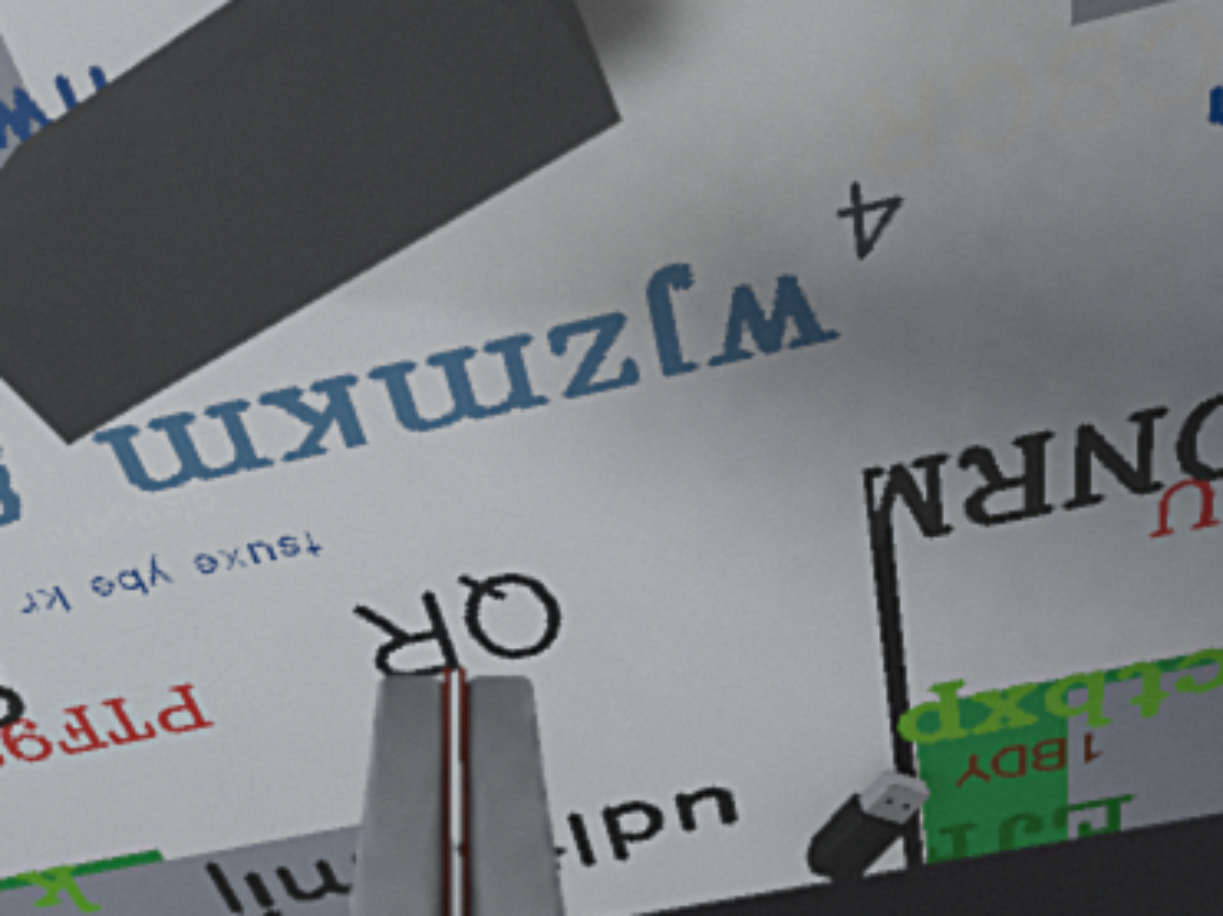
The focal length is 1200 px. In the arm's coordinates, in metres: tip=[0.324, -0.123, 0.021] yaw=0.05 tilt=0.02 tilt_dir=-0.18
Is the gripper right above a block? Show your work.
Block: at (275, 149)
Spot straight below the gripper: (436, 213)
Offset right in the picture ≈ -0.022 m
Offset up in the picture ≈ 0.035 m
Picture right, in the arm's axes = (cos(yaw), sin(yaw)) = (cos(0.05), sin(0.05)) = (0.999, 0.050)
Picture up, in the arm's axes = (-sin(yaw), cos(yaw)) = (-0.050, 0.999)
Move = offset right · picture right + offset up · picture up = -0.022 · (0.999, 0.050) + 0.035 · (-0.050, 0.999) = (-0.024, 0.034) m
Target = tip + move = (0.324, -0.123) + (-0.024, 0.034) = (0.300, -0.089) m
Length of the move = √((-0.024)² + 0.034²) = 0.042 m
Lined up (within 0.02 m)? 0.042 ≥ 0.02, so no
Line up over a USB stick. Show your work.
USB stick: at (865, 828)
Spot straight below the gripper: (436, 213)
Offset right in the picture ≈ 0.106 m
Offset up in the picture ≈ -0.172 m
Picture right, in the arm's axes = (cos(yaw), sin(yaw)) = (cos(0.05), sin(0.05)) = (0.999, 0.050)
Picture up, in the arm's axes = (-sin(yaw), cos(yaw)) = (-0.050, 0.999)
Move = offset right · picture right + offset up · picture up = 0.106 · (0.999, 0.050) + (-0.172) · (-0.050, 0.999) = (0.114, -0.167) m
Target = tip + move = (0.324, -0.123) + (0.114, -0.167) = (0.438, -0.290) m
Length of the move = √(0.114² + (-0.167)²) = 0.202 m
Lined up before moving (within 0.02 m)? 0.202 ≥ 0.02, so no
